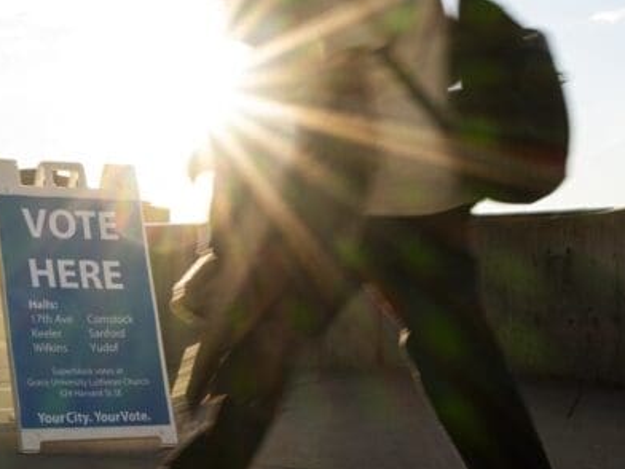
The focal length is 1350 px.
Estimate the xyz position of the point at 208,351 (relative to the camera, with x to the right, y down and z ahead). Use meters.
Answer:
(-0.27, 0.30, 3.46)

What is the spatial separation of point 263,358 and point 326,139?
22.2 inches

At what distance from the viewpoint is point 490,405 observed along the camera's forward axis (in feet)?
11.5

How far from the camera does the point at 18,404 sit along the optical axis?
235 inches

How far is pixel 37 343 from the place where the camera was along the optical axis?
241 inches

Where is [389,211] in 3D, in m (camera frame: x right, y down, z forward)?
(0.19, -0.06, 3.45)

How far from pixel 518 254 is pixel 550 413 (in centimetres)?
242

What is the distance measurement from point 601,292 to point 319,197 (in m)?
6.84

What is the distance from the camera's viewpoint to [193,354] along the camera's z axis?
12.8 ft

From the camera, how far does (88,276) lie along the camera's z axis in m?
6.42

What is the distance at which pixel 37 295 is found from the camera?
6.21 m

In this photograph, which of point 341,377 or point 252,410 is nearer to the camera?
point 252,410

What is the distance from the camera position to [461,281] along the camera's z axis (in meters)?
3.52

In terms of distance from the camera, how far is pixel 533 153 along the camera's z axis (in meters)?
3.47

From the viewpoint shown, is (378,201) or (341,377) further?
(341,377)

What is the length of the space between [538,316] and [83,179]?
448cm

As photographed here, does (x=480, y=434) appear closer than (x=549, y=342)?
Yes

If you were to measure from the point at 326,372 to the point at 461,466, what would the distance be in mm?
4988

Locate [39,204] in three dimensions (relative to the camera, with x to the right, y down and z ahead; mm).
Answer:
(-1311, -141, 6392)

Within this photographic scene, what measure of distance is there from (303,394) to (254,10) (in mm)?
5984

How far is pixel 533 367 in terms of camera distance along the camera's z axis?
33.6 feet
